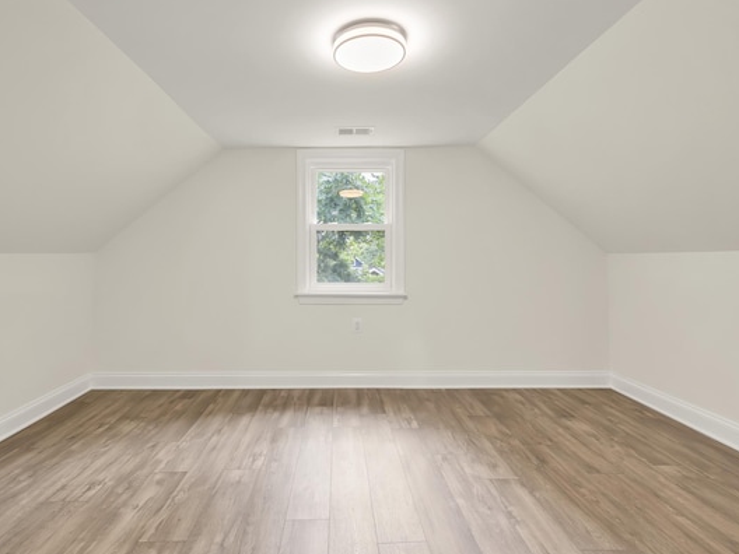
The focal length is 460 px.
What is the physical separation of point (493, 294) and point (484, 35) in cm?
244

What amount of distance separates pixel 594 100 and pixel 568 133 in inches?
16.5

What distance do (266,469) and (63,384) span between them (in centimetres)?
218

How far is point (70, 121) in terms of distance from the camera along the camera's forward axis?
2322 millimetres

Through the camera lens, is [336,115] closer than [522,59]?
No

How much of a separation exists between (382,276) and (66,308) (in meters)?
2.71

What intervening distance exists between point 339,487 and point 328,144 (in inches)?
111

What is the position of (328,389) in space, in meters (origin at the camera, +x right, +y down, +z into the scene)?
(-0.38, 1.02, 4.10)

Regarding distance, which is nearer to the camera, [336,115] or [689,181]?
[689,181]

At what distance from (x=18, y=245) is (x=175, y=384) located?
1.72 m

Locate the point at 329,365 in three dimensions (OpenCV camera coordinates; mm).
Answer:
(-372, 814, 4168)

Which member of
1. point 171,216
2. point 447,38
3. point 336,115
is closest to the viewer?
point 447,38

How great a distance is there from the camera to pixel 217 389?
404 cm

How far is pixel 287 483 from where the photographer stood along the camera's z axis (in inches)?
94.3

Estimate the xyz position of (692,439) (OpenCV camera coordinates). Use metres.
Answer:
(2.07, 1.05, 3.07)

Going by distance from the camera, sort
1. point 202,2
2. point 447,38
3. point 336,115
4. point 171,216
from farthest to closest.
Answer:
point 171,216 → point 336,115 → point 447,38 → point 202,2

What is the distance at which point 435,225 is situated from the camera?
4208 millimetres

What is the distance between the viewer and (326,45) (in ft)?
7.49

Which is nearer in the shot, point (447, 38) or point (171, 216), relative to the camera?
point (447, 38)

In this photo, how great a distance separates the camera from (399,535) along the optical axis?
1.98 metres

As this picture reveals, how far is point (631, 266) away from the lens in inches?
154

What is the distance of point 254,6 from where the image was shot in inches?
76.4

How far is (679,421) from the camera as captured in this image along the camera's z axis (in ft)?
11.1
